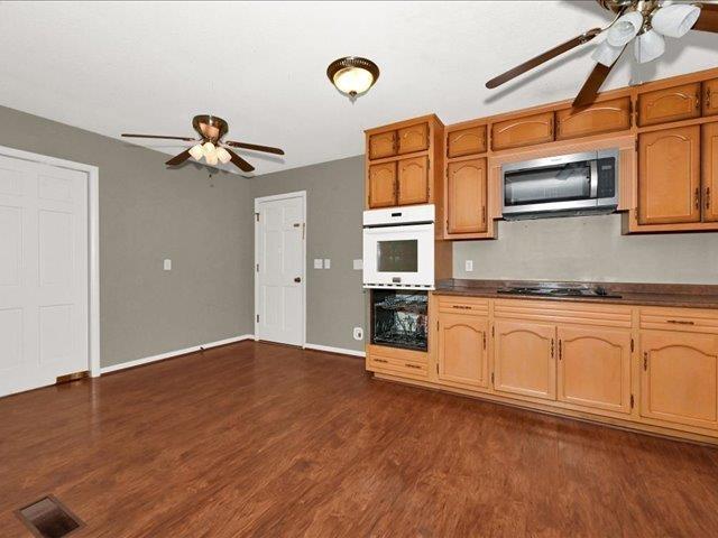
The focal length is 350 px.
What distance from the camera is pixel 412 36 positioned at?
6.78 feet

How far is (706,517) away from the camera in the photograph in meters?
1.63

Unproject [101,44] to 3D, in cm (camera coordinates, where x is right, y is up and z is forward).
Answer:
(-158, 138, 213)

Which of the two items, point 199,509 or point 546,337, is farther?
point 546,337

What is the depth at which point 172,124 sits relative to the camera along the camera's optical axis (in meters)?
3.37

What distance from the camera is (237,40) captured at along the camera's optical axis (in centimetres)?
211

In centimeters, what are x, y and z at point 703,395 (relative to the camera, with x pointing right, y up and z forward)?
(220, -80, 221)

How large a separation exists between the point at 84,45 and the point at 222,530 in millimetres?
2835

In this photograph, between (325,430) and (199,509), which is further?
(325,430)

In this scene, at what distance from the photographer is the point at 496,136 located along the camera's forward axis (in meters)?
3.11

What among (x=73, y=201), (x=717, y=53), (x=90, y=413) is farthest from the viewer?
(x=73, y=201)

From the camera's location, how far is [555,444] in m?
2.27

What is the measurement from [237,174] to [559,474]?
4925 mm

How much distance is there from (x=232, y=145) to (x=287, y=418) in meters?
2.13

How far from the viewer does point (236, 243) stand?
5047mm

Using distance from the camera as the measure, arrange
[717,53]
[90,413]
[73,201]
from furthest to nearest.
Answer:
[73,201], [90,413], [717,53]

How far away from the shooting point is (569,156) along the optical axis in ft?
9.13

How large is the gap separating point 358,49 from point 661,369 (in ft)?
9.52

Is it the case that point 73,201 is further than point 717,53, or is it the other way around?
point 73,201

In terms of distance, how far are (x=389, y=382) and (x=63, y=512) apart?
8.06ft

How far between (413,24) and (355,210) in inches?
97.5

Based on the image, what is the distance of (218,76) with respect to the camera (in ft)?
8.25

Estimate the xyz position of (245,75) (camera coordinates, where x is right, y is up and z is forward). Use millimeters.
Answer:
(-820, 1394, 2502)
